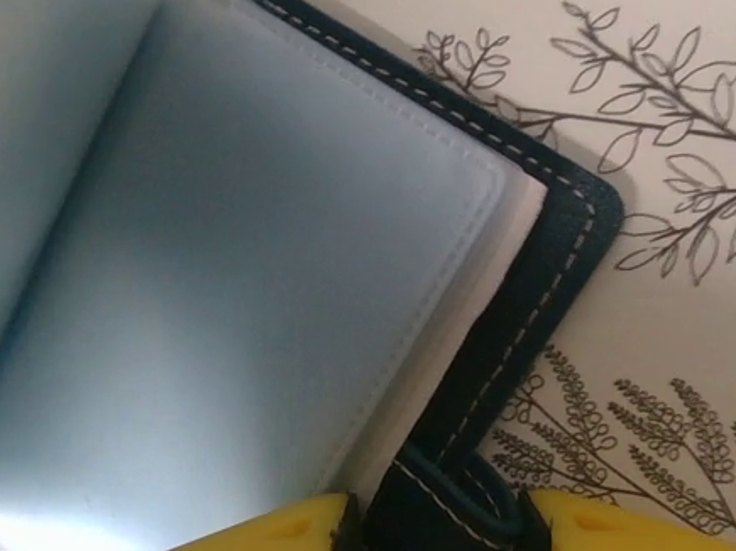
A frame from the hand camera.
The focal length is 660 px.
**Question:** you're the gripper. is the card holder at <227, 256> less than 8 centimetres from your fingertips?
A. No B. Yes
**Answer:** B

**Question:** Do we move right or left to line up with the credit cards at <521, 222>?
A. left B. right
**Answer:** B

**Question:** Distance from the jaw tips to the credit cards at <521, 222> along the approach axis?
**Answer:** 0.5 inches.

